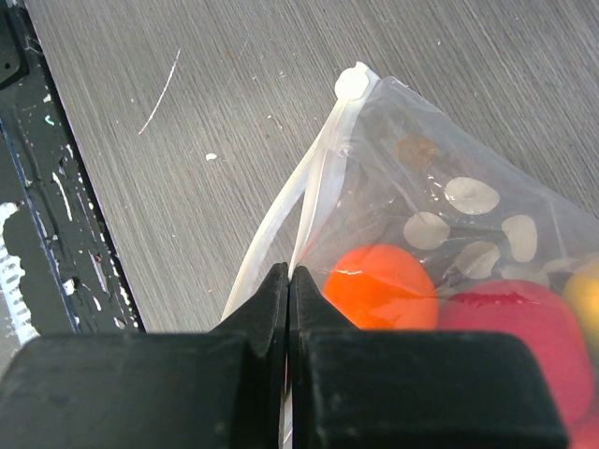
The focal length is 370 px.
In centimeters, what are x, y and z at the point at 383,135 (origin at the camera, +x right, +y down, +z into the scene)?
(6.3, -6.7, 26.2)

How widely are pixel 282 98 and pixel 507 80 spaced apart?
15.7cm

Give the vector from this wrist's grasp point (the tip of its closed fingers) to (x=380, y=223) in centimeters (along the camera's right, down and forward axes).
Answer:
(6.3, -2.2, 11.3)

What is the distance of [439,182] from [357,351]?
241 millimetres

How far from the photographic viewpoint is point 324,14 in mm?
275

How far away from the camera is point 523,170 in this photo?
24.0 centimetres

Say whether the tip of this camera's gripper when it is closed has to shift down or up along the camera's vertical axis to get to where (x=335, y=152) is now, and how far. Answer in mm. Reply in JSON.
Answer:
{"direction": "up", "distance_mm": 74}

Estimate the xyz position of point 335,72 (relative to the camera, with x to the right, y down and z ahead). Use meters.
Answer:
(0.031, -0.117, 0.273)

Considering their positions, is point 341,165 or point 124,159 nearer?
point 341,165

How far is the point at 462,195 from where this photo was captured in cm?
24.8

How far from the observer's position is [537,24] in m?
0.239

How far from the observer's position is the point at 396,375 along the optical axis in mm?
32

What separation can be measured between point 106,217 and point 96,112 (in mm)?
95

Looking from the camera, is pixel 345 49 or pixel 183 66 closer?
pixel 345 49

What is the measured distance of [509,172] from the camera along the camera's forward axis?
0.794 ft

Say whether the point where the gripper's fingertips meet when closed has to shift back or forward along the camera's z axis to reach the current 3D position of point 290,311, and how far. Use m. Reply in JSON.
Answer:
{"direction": "back", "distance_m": 0.052}

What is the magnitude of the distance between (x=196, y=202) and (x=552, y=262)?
0.849 ft

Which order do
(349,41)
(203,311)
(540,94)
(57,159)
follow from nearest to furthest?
(540,94), (349,41), (203,311), (57,159)

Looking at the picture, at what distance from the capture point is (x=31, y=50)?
13.60 inches

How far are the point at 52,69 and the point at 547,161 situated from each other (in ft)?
1.371

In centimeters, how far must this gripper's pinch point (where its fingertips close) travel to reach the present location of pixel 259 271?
14.0

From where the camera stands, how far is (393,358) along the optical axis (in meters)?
0.033

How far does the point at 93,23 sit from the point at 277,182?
0.760ft

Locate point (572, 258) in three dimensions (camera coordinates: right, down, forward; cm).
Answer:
(17.6, 1.9, 23.0)

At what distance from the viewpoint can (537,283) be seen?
0.236m

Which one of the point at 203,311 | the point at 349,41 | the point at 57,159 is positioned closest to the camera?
the point at 349,41

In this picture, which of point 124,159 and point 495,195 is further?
point 124,159
